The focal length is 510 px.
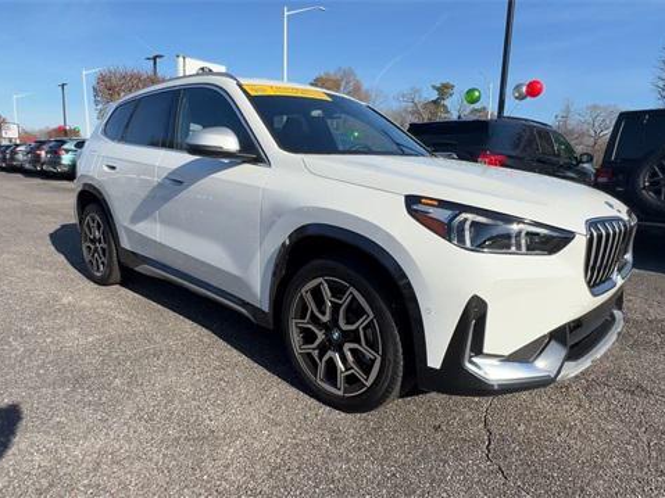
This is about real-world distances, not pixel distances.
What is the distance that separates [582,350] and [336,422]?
4.15 feet

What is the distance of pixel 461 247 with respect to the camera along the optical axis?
7.03ft

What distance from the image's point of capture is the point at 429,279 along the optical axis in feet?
7.18

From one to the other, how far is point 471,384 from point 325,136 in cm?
179

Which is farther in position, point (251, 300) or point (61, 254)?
point (61, 254)

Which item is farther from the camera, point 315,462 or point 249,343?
point 249,343

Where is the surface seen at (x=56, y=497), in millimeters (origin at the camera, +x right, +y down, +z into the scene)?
(-1084, 976, 2046)

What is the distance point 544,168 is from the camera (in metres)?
7.98

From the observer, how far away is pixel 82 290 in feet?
15.5

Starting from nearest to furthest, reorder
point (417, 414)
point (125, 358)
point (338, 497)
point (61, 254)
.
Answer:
1. point (338, 497)
2. point (417, 414)
3. point (125, 358)
4. point (61, 254)

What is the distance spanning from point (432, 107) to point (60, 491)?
49.5 m

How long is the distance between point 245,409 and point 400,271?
1143mm

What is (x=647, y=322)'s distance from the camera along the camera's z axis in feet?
13.5

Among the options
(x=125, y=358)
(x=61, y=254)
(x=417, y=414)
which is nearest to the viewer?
(x=417, y=414)

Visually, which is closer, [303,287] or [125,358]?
[303,287]

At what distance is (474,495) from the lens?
6.81 feet

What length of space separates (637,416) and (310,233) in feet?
6.48

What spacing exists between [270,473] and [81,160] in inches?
154

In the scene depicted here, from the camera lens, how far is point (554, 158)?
27.0 ft

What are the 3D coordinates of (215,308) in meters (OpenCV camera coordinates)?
(-0.95, 0.49, 4.22)

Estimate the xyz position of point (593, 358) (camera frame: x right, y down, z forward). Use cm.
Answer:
(126, 53, 244)

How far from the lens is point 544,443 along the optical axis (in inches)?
95.8

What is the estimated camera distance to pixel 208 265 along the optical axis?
10.9ft
